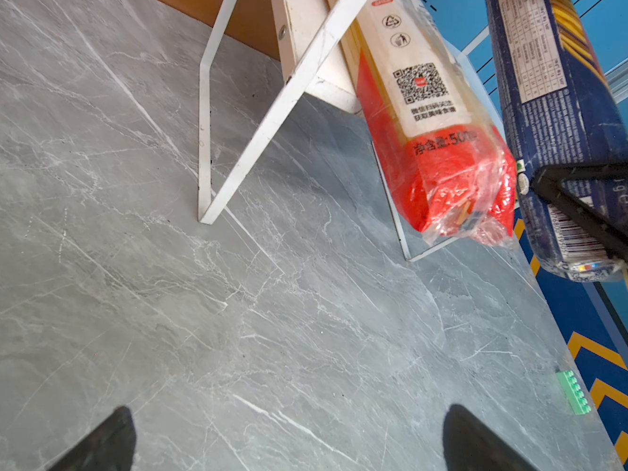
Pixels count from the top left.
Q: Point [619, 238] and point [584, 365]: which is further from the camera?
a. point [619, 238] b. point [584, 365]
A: b
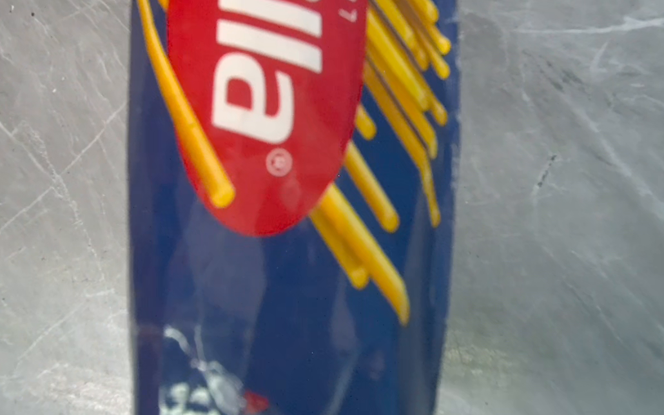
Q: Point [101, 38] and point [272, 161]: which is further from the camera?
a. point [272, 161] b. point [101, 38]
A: b
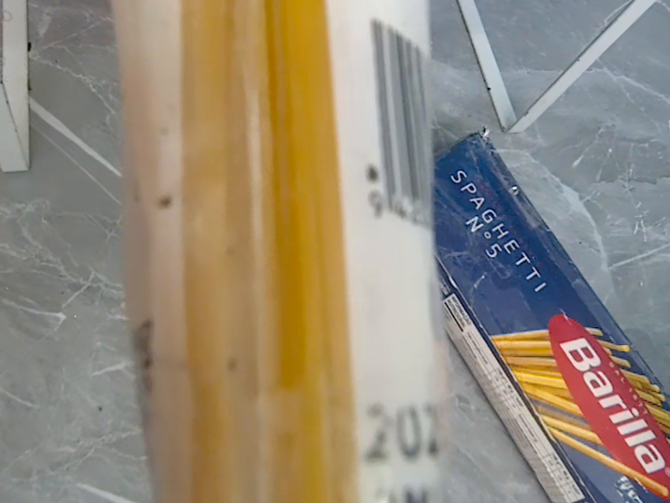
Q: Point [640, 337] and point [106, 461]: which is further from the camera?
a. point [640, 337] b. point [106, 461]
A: a
